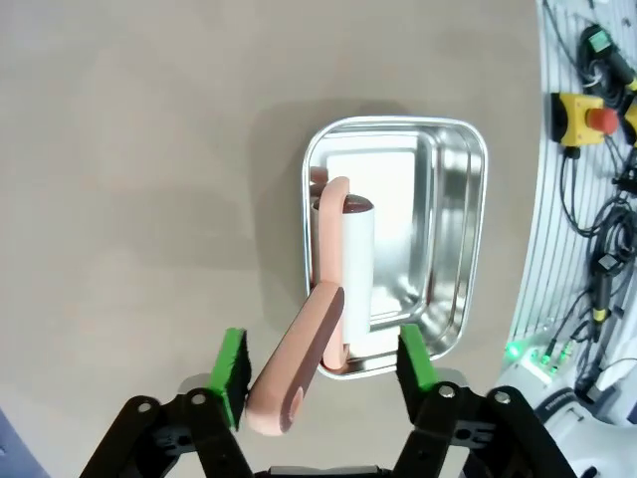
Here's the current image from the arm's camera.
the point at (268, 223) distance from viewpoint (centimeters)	26.1
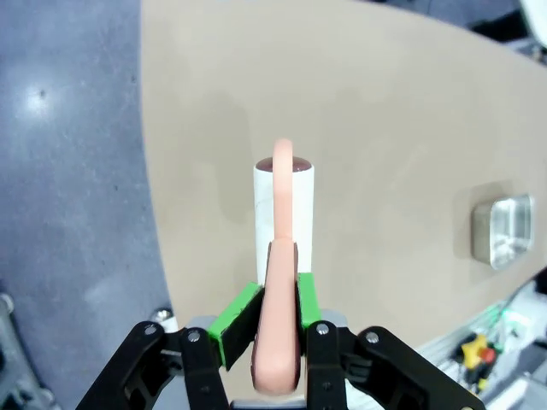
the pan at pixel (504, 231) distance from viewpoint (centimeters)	53.3
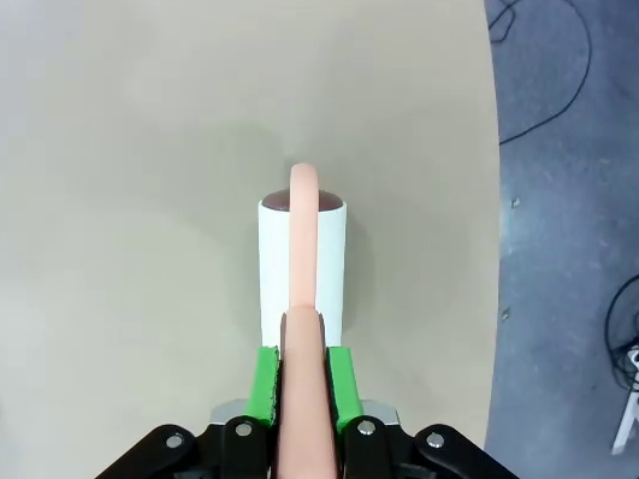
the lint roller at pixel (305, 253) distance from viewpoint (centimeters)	16.3
